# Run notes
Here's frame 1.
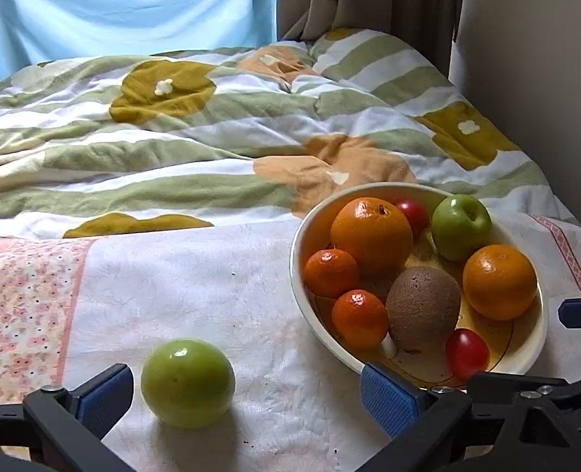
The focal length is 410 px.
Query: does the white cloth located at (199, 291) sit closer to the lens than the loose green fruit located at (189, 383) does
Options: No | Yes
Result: No
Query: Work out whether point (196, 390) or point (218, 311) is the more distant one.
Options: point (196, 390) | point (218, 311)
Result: point (218, 311)
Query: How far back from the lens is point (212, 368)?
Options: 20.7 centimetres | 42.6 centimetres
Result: 20.7 centimetres
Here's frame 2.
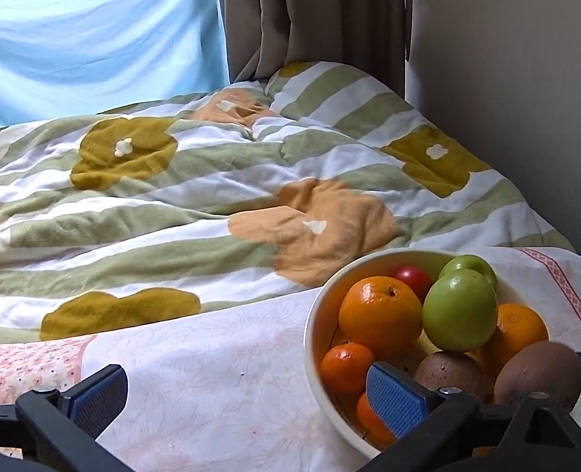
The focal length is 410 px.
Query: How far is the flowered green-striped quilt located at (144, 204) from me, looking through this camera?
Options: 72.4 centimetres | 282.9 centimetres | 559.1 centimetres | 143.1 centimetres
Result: 72.4 centimetres
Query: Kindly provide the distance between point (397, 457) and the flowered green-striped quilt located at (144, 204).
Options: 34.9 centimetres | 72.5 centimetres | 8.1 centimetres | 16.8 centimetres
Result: 72.5 centimetres
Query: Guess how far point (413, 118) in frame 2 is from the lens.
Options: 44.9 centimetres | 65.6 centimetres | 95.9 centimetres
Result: 95.9 centimetres
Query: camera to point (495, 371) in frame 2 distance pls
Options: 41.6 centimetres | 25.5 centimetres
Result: 25.5 centimetres
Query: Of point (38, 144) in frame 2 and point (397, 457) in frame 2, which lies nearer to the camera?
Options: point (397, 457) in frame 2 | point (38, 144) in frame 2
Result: point (397, 457) in frame 2
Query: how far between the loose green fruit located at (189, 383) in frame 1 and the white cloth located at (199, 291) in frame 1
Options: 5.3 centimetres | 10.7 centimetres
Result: 10.7 centimetres
